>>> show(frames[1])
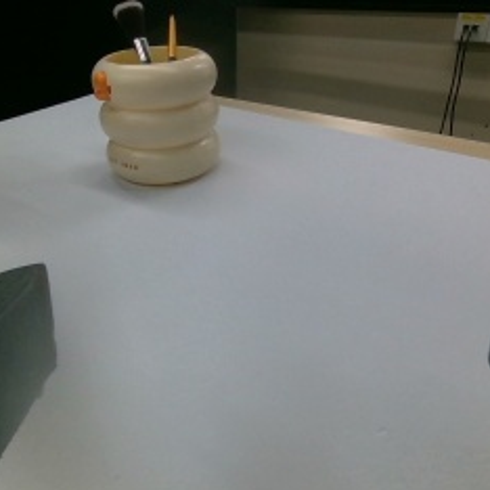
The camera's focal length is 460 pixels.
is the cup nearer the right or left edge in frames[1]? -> left
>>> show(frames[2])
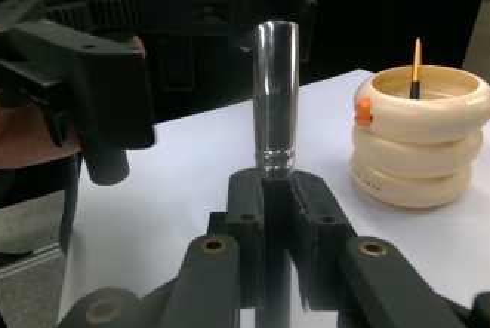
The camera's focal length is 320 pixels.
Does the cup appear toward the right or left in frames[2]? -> right
